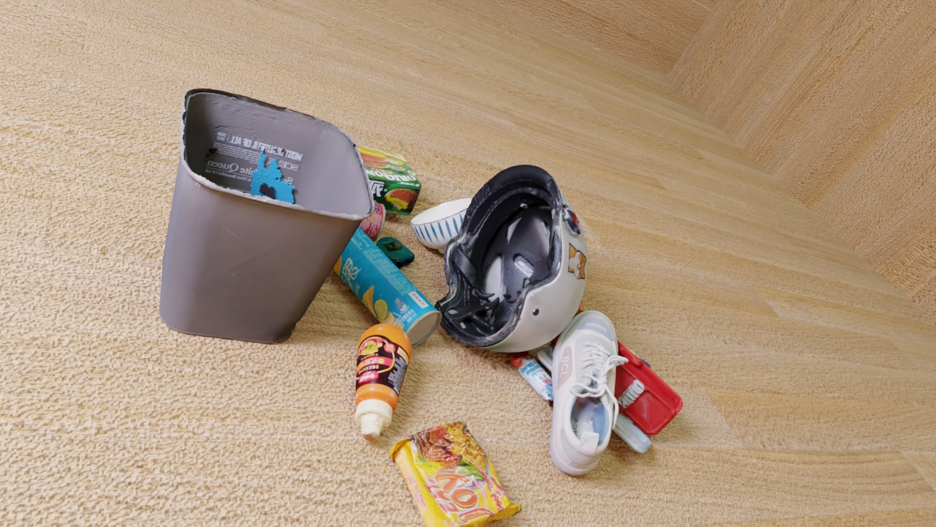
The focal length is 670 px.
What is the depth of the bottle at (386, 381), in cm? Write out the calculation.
Opposite edges: (395, 325), (366, 439)
Real size parallel to the image plane ≈ 13.6 cm
Size in pixels = √((395 − 366)² + (439 − 325)²) = 118 px
Distance = focal length × real size / size in pixels = 670 × 13.6 / 118 = 77.2 cm
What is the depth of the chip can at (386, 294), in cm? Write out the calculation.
Opposite edges: (345, 247), (428, 336)
Real size parallel to the image plane ≈ 16.5 cm
Size in pixels = √((428 − 345)² + (336 − 247)²) = 122 px
Distance = focal length × real size / size in pixels = 670 × 16.5 / 122 = 90.6 cm
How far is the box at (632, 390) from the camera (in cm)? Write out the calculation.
Opposite edges: (541, 349), (648, 447)
Real size parallel to the image plane ≈ 20.9 cm
Size in pixels = √((648 − 541)² + (447 − 349)²) = 145 px
Distance = focal length × real size / size in pixels = 670 × 20.9 / 145 = 96.6 cm
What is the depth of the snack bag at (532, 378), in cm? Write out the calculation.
Opposite edges: (508, 355), (552, 401)
Real size parallel to the image plane ≈ 8.9 cm
Size in pixels = √((552 − 508)² + (401 − 355)²) = 64 px
Distance = focal length × real size / size in pixels = 670 × 8.9 / 64 = 93.2 cm
